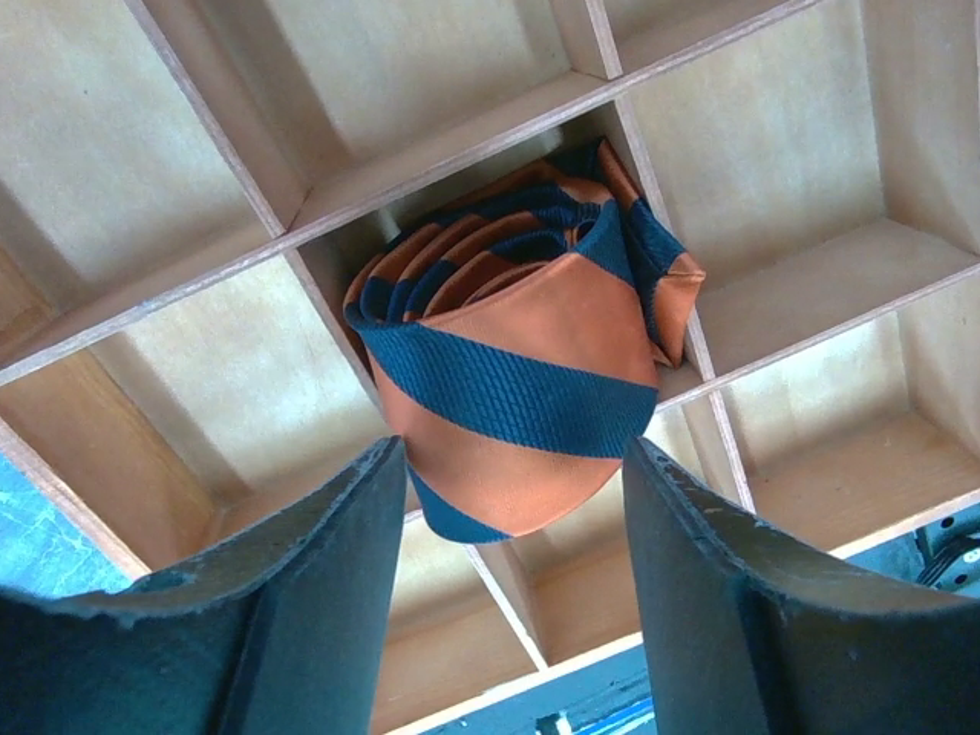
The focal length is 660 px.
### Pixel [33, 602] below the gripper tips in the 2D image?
Yes.

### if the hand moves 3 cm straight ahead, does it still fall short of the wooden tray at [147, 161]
Yes.

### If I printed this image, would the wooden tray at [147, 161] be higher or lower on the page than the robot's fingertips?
Higher.

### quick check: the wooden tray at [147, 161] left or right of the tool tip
left

